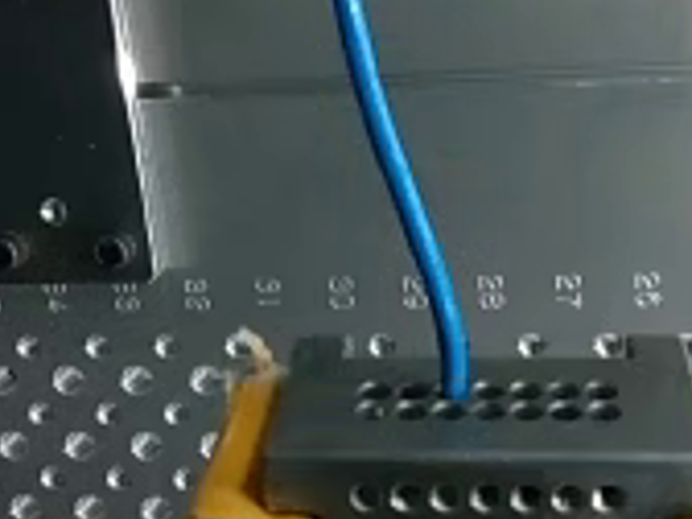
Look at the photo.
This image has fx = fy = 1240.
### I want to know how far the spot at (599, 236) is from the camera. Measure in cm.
Somewhere near 30.5 centimetres.

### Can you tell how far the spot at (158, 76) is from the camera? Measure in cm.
32.0 centimetres from the camera.

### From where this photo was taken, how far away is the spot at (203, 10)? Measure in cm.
It's about 31.1 centimetres away.

